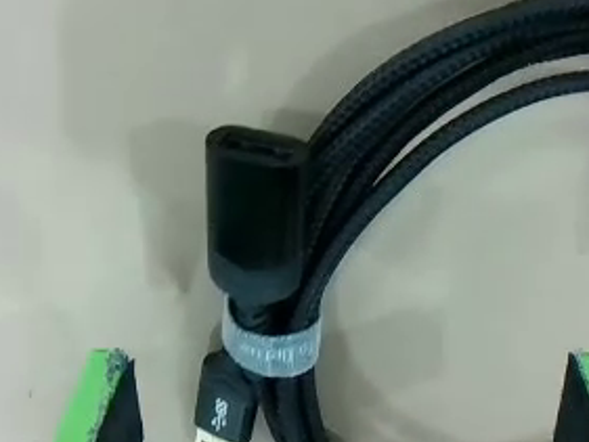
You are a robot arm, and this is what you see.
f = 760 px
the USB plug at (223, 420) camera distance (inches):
7
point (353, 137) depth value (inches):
5
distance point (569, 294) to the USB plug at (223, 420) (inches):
3
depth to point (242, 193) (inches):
5
